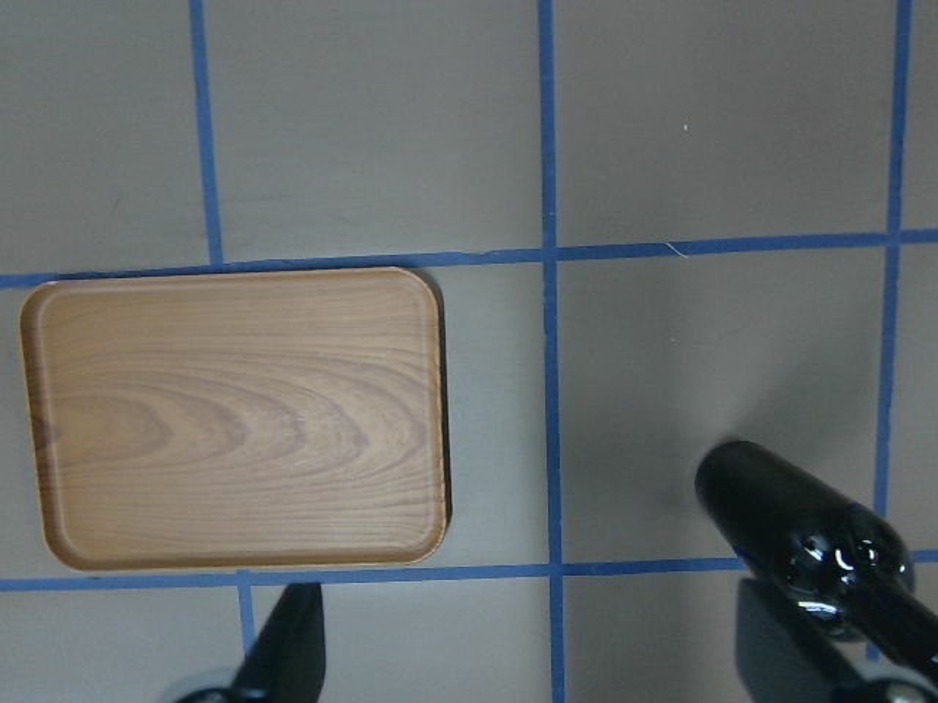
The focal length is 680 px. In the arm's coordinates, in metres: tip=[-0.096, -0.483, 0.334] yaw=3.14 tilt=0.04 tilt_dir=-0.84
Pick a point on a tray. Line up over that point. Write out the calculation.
Tray: at (239, 418)
Going straight down, the gripper lands at: (505, 391)
Offset right in the image ~ -0.201 m
Offset up in the image ~ -0.017 m
Image right, in the arm's axes = (cos(yaw), sin(yaw)) = (cos(3.14), sin(3.14)) = (-1.000, 0.002)
Image up, in the arm's axes = (-sin(yaw), cos(yaw)) = (-0.002, -1.000)
Move = offset right * image right + offset up * image up = -0.201 * (-1.000, 0.002) + (-0.017) * (-0.002, -1.000) = (0.201, 0.017) m
New position = tip + move = (-0.096, -0.483) + (0.201, 0.017) = (0.105, -0.466) m
Length of the move = sqrt(0.201**2 + 0.017**2) = 0.202 m
Lined up before moving (within 0.02 m)? 0.202 >= 0.02, so no
